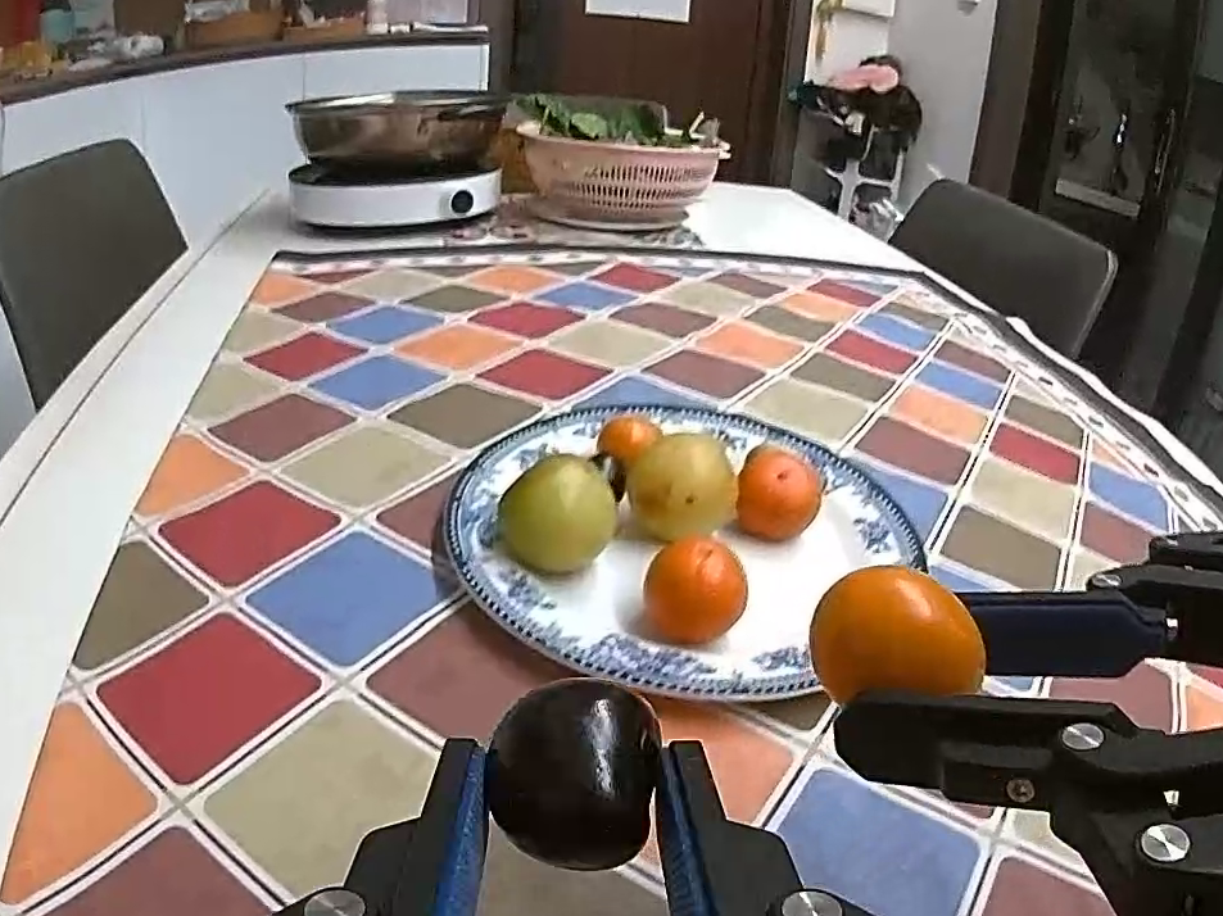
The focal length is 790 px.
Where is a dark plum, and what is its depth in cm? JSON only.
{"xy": [578, 775], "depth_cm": 10.8}
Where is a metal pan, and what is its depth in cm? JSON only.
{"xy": [394, 135], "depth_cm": 72.1}
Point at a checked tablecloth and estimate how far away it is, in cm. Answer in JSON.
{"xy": [350, 592], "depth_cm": 31.9}
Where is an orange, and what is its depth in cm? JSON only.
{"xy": [897, 639], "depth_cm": 13.7}
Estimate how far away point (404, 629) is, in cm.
30.4
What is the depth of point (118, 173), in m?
0.80
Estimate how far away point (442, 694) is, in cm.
27.8
